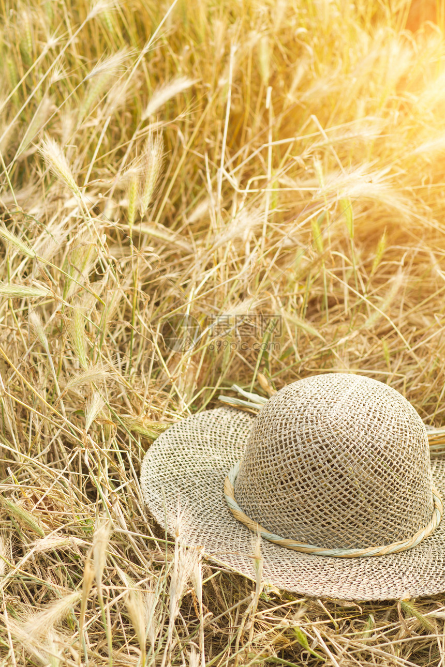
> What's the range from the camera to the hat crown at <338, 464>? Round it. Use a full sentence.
In this image, the depth of the hat crown at <338, 464> is roughly 78 centimeters.
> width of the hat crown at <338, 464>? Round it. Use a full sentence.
The breadth of the hat crown at <338, 464> is about 18 centimeters.
